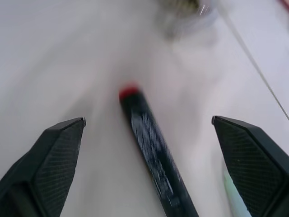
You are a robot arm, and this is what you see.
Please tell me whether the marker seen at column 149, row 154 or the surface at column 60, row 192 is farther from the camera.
Farther: the marker seen at column 149, row 154

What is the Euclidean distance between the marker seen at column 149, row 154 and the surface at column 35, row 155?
About 8.8cm.

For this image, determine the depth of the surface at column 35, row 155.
6.2cm, roughly.

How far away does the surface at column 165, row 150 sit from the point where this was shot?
Somewhere near 13.8cm.

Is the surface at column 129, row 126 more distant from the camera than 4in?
yep

